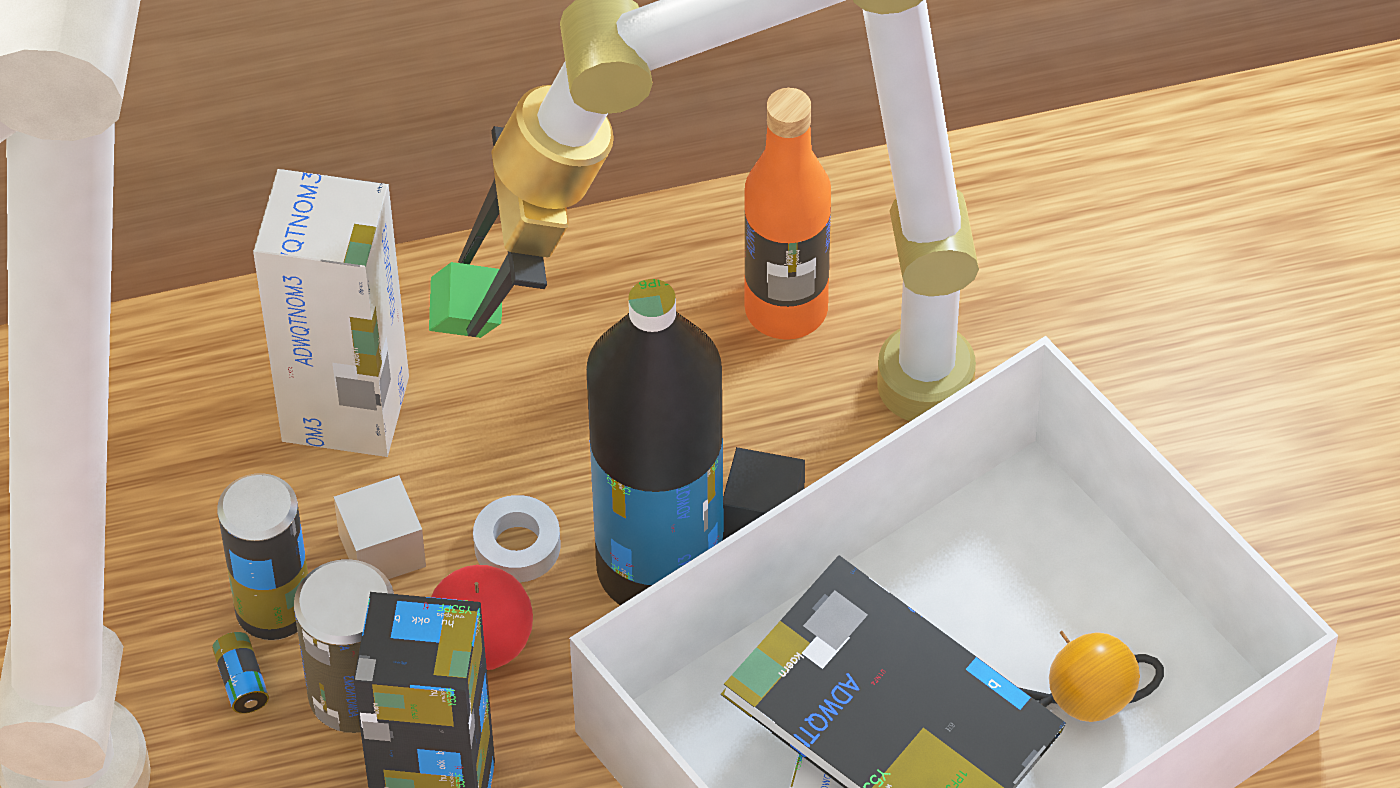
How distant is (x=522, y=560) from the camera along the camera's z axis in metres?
3.080

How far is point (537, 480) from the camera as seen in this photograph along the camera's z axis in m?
3.140

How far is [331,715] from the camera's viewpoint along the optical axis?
3007mm

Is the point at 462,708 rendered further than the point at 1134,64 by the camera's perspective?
No

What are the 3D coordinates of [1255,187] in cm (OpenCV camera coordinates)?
(40.6, -15.1, 328.2)

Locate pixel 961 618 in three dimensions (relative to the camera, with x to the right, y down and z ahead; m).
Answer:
(0.179, 0.153, 3.069)

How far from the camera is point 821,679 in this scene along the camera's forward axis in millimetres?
2940

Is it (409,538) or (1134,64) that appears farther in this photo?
(1134,64)

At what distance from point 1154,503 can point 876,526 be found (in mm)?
193

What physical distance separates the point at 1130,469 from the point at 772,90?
476 millimetres

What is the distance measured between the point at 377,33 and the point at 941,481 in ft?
1.682

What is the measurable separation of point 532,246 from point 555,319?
30.5 cm

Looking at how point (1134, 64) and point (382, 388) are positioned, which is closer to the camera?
point (382, 388)

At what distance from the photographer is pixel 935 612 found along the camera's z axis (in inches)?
120.95

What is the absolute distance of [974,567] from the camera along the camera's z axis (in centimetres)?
309.3

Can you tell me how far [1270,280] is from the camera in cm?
323.4

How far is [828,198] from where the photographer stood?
3104mm
